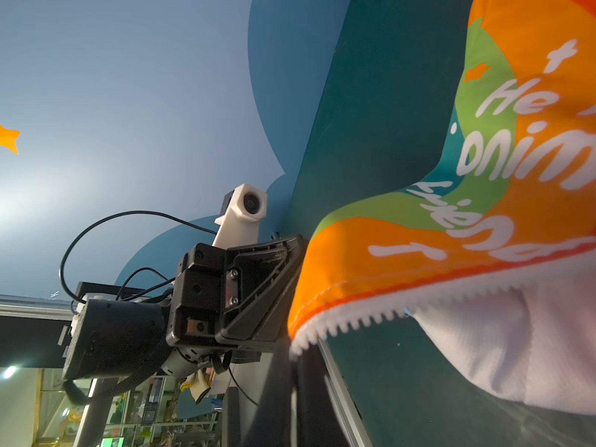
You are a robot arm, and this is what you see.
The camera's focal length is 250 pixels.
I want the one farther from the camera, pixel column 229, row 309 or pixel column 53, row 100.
My answer is pixel column 53, row 100.

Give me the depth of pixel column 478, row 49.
It's 6.8 inches away.

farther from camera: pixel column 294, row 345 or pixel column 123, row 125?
Pixel column 123, row 125, it's more distant.

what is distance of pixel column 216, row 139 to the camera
Looks like 23.7 inches.

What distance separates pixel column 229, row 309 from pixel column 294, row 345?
Looks like 4.0 inches.

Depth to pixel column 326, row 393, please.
2.8 inches, roughly.

